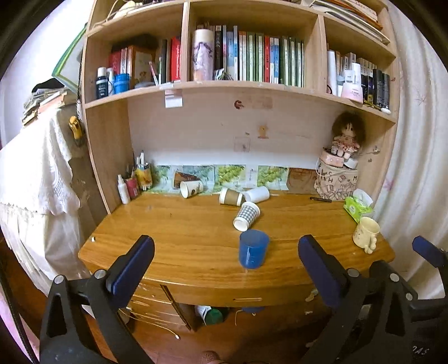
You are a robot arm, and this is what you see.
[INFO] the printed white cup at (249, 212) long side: 103 mm
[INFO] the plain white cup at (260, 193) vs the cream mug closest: the cream mug
